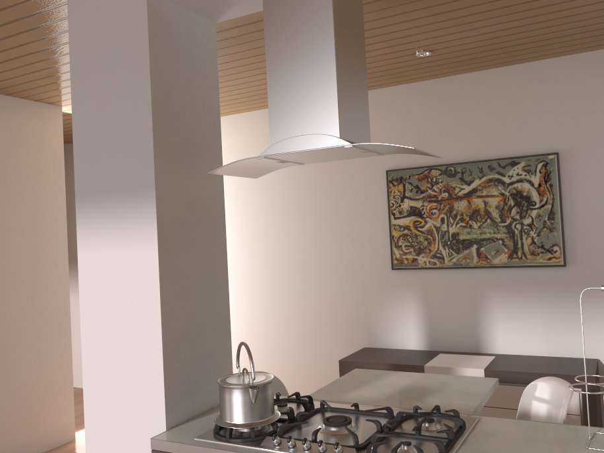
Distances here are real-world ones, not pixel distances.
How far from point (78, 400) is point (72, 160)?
8.39ft

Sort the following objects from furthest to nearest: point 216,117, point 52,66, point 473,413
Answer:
point 52,66
point 473,413
point 216,117

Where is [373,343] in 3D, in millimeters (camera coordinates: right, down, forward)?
(580, 954, 4786)

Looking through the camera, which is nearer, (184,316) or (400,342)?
(184,316)

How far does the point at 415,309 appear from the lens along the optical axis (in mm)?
4611

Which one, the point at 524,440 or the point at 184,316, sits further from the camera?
the point at 184,316

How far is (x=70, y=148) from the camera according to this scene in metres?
6.48

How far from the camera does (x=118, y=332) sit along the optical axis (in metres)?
2.10

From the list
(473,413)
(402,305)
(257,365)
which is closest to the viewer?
(473,413)

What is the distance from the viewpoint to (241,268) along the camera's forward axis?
5.40 metres

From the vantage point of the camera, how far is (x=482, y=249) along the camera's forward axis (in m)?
4.34

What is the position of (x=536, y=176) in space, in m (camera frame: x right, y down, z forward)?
(1.67, -0.36, 4.16)

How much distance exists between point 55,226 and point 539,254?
3.69m

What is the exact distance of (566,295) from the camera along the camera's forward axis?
4090 millimetres

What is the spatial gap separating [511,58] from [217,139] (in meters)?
2.63

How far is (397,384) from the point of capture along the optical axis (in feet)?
9.83

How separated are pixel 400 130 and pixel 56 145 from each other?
2770 mm

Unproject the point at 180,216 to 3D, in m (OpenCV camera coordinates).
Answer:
(-0.44, -0.03, 2.12)

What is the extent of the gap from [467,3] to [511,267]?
6.62 ft

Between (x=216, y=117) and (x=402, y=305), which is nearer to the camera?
(x=216, y=117)

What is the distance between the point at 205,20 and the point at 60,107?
2913mm

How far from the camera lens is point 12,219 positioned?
433 centimetres

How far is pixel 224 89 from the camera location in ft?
14.8
